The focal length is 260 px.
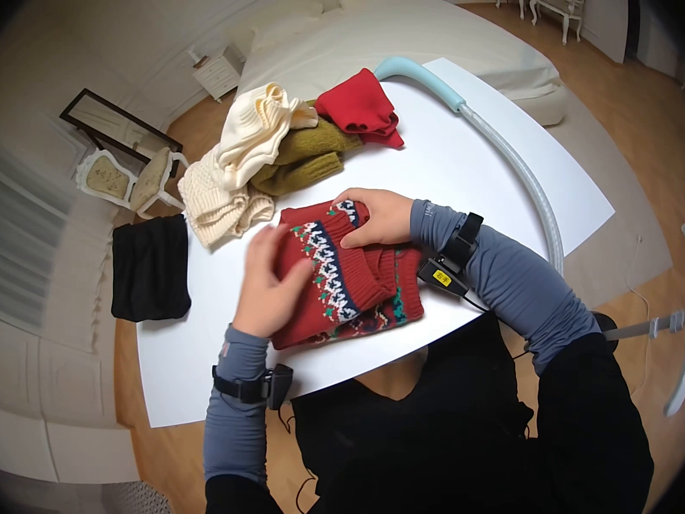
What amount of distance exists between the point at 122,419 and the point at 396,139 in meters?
3.259

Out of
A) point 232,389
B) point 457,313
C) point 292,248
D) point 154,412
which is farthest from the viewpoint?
point 154,412

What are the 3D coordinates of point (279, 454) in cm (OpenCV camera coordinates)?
(-30.0, 96.6, 100.1)

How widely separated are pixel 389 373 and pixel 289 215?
0.839 metres

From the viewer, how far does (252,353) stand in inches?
11.85

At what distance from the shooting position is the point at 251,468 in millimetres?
274

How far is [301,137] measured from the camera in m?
0.467

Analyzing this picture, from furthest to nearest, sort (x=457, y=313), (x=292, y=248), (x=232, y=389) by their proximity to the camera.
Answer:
(x=292, y=248) > (x=457, y=313) > (x=232, y=389)

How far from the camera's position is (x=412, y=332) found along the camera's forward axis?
36.3cm

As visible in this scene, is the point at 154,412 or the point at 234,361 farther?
the point at 154,412

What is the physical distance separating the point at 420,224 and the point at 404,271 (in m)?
0.068

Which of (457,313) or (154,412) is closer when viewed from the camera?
(457,313)

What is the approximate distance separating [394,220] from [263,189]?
1.017 feet

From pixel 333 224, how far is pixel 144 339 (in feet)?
2.193

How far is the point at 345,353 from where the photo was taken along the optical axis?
0.383m

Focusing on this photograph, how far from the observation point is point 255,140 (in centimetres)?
42.4

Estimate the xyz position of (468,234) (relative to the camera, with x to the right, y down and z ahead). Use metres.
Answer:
(0.155, -0.028, 0.298)

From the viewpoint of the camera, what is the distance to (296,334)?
13.85 inches

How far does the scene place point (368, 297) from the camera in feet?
1.038

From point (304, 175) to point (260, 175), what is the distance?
88 millimetres

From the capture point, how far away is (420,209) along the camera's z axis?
1.053 feet

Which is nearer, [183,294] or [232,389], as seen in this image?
[232,389]

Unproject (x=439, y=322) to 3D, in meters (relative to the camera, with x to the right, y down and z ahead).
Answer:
(0.139, 0.094, 0.353)
